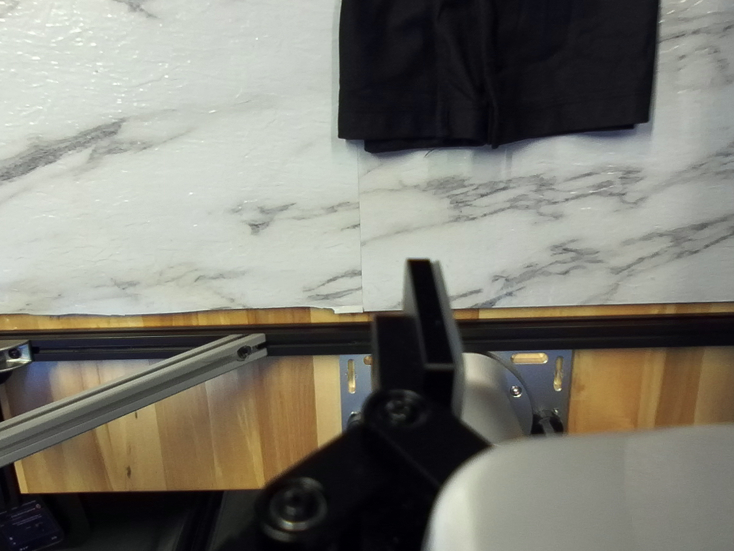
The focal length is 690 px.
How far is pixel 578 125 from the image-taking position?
0.483 metres

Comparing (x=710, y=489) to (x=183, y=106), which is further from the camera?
(x=183, y=106)

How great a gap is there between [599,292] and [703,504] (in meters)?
0.488

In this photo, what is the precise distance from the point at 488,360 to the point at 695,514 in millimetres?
480

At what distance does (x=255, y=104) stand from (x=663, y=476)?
451 millimetres

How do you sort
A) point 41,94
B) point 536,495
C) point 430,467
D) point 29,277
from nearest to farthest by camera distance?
point 536,495 < point 430,467 < point 41,94 < point 29,277

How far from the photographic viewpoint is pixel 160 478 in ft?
1.971

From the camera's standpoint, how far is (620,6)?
1.504ft

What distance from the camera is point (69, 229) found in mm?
517

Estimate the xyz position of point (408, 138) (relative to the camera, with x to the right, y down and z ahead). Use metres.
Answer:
(0.029, -0.096, 0.483)

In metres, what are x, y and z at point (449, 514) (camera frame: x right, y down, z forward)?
(0.009, 0.026, 0.075)

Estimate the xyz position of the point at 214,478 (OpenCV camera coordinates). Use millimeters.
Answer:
(-135, 178, 601)

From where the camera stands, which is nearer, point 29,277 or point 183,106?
point 183,106

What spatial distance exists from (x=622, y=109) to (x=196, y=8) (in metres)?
0.299

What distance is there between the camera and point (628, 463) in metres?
0.077

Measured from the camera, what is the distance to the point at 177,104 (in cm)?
48.7

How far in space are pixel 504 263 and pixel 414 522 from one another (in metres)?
0.435

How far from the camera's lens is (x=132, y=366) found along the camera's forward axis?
1.825ft

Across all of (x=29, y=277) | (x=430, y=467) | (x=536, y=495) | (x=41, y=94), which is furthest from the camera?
(x=29, y=277)

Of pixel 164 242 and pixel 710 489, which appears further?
pixel 164 242

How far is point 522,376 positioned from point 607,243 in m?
0.124

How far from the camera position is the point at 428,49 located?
1.529 feet

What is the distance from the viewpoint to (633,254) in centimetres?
52.8
